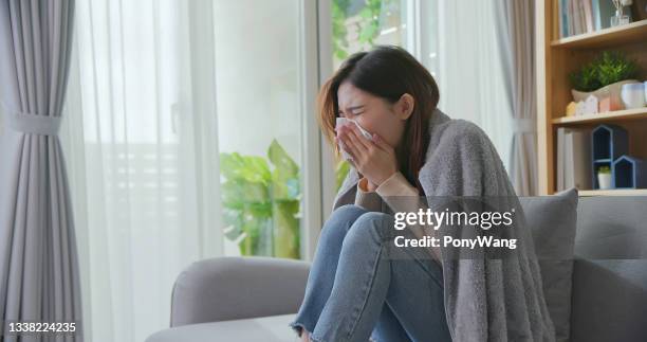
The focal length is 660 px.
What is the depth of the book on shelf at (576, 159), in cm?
273.0
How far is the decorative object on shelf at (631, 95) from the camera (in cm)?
252.3
